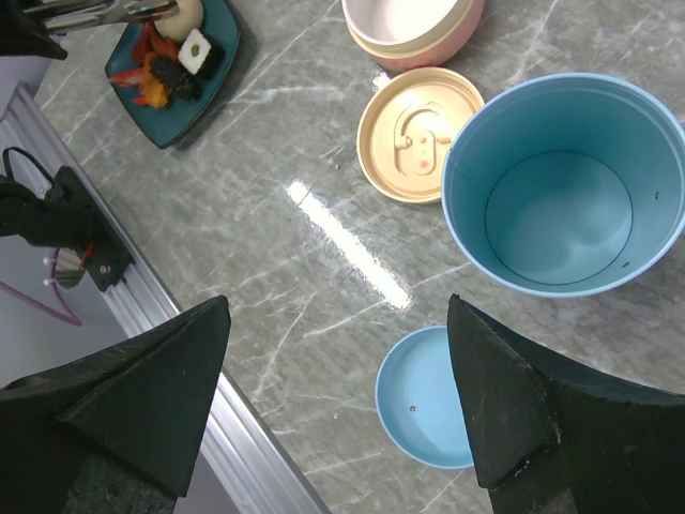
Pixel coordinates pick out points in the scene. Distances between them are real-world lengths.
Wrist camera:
[request] Calculate the distance from pixel (183,421) to pixel (280,398).
[reply] 0.350 m.
[request] what is distance of pixel (183,421) to the camera
[reply] 0.110 m.
[request] Does the camera see pixel (280,398) from a shorter distance than pixel (521,160)?
[reply] Nope.
[request] Based on this photo, what's the distance between pixel (286,399) and pixel (226,425)?
[reply] 0.090 m.
[request] Need to know if pixel (411,62) is further from the camera than pixel (275,484).
[reply] Nope.
[request] Please compute the straight-line distance between pixel (411,62) and pixel (521,160).
[reply] 0.123 m.
[request] Is pixel (286,399) less than 0.7 m away from where the picture was taken?
[reply] Yep.
